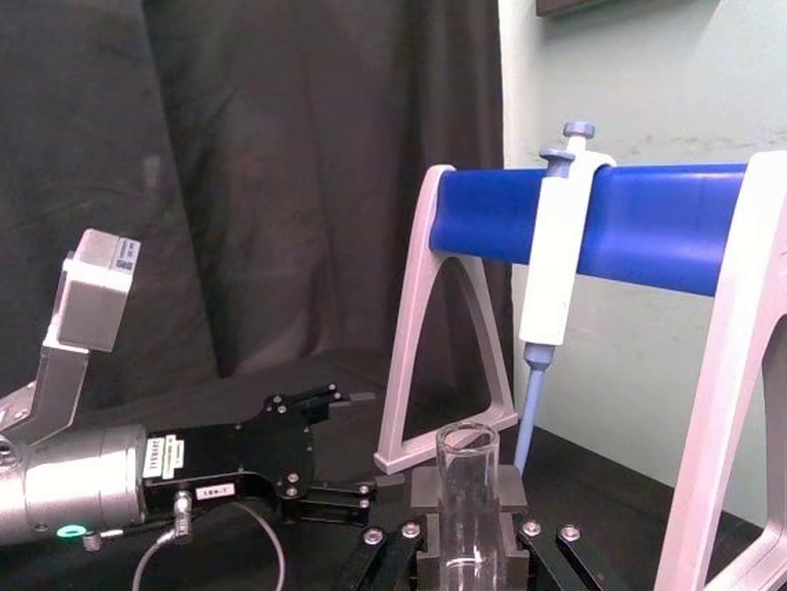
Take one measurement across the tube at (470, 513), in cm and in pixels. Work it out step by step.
True size: about 1.6 cm
Edge pixels: (438, 516), (500, 512)
Size in pixels = sqrt((500 - 438)^2 + (516 - 512)^2) = 62 px
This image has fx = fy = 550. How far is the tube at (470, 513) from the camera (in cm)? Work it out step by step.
Depth = focal length * true size / size in pixels = 550 * 1.6 / 62 = 14.2 cm
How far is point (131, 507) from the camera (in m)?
0.299
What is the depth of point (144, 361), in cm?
69.6
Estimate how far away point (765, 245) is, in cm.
25.3
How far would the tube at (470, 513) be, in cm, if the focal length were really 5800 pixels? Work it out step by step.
Depth = focal length * true size / size in pixels = 5800 * 1.6 / 62 = 149.7 cm
